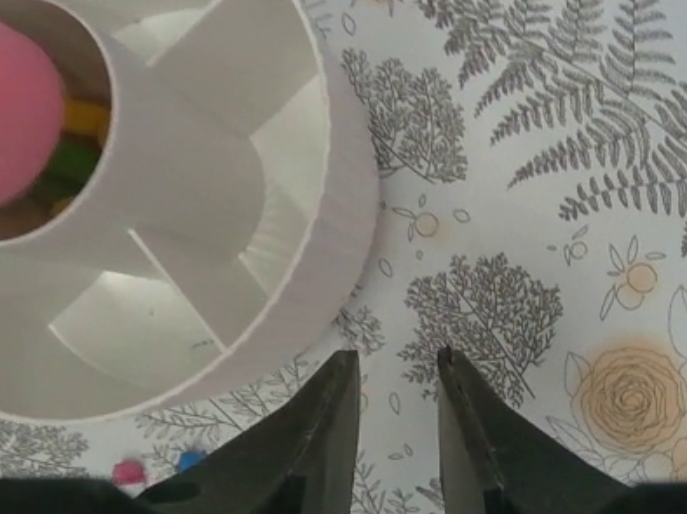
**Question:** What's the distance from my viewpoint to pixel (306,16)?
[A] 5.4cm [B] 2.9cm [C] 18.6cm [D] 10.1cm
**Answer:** [C] 18.6cm

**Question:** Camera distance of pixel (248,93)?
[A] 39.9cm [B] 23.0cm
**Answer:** [B] 23.0cm

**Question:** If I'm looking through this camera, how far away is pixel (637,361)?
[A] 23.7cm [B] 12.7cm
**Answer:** [A] 23.7cm

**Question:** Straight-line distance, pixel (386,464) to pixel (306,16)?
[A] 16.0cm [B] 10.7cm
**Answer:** [A] 16.0cm

